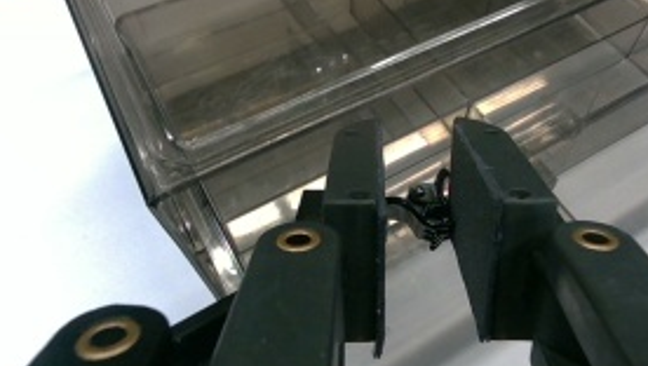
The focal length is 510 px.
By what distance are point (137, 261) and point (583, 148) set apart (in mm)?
201

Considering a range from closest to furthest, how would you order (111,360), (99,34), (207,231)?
(111,360), (207,231), (99,34)

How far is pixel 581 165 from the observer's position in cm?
22.9

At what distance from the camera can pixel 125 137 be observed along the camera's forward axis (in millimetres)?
119

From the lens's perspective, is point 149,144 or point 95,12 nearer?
point 149,144

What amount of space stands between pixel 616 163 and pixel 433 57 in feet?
0.494

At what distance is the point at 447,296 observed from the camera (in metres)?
0.201

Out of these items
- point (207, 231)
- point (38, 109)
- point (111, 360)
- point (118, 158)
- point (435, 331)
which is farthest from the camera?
point (38, 109)

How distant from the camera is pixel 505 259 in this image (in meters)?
0.079

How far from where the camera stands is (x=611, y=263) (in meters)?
0.066

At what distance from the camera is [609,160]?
229 millimetres

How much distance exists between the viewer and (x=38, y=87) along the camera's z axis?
11.33 inches

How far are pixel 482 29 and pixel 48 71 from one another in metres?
0.252

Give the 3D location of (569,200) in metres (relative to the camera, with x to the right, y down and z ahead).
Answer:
(0.110, 0.008, 0.218)

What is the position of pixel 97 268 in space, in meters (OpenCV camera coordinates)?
(-0.094, 0.036, 0.224)

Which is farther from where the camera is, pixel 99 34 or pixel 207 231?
pixel 99 34

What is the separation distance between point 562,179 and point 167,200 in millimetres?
183

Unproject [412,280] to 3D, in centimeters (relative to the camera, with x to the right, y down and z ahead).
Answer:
(3.7, 4.0, 20.7)

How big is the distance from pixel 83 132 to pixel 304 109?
186 mm

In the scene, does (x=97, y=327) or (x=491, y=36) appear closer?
(x=97, y=327)

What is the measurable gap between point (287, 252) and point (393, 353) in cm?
13.3

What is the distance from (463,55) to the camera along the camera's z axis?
12.8 centimetres

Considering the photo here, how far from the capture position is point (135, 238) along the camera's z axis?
23.1cm
